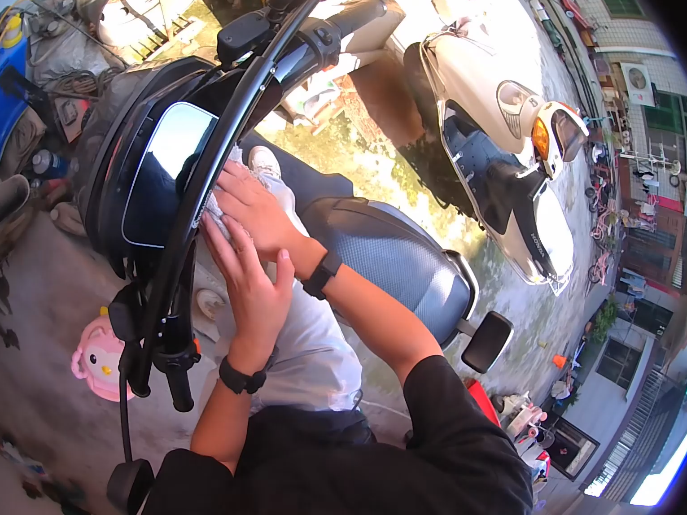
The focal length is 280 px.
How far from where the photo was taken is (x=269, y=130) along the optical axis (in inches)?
47.03

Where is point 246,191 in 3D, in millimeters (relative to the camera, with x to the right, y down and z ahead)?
(-110, -76, 297)

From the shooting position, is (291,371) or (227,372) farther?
(291,371)

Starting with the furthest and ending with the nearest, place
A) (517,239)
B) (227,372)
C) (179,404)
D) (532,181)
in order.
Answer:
(517,239), (532,181), (179,404), (227,372)

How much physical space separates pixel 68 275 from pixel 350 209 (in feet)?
4.140

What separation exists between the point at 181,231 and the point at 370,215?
608 mm

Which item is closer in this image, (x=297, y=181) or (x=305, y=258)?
(x=305, y=258)

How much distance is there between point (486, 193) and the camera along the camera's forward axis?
5.159ft

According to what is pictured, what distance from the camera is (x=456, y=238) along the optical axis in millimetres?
1917

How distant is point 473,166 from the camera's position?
4.957 feet

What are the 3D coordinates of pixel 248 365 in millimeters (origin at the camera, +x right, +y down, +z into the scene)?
(-112, 132, 303)

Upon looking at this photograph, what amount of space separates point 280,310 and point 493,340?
89.3 centimetres

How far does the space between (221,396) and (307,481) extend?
0.154 m

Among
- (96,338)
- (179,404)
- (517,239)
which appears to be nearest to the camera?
(179,404)

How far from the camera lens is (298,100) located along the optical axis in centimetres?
114.7

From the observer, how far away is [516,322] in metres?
2.807

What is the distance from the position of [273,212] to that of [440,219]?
1655mm

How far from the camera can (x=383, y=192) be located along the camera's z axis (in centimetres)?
154.1

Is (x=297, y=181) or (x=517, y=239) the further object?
(x=517, y=239)

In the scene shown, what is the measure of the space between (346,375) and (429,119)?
5.457 ft

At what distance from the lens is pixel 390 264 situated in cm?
74.8

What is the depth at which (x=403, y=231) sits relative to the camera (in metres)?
0.770

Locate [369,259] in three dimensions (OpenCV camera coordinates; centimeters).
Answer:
(6.9, 0.6, 71.5)
